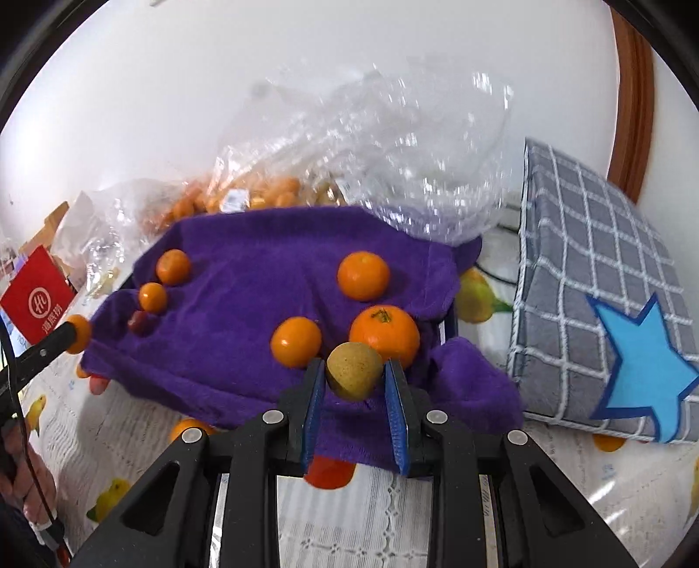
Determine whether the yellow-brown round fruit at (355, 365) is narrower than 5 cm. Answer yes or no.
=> Yes
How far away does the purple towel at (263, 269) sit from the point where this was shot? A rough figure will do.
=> 25 cm
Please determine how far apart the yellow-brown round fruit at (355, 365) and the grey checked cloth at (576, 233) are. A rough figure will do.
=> 25 cm
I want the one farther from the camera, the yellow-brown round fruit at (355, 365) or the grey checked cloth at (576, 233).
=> The grey checked cloth
